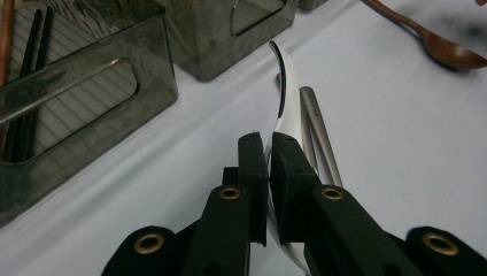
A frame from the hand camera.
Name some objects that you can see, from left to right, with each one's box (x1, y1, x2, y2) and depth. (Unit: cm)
1. clear gray plastic bin: [0, 0, 177, 225], 22.2 cm
2. black chopstick: [2, 9, 41, 162], 18.1 cm
3. black chopstick: [16, 7, 53, 161], 18.3 cm
4. clear gray plastic bin: [160, 0, 297, 82], 19.3 cm
5. metal utensil: [301, 86, 343, 187], 21.9 cm
6. brown wooden spoon: [363, 0, 487, 69], 25.8 cm

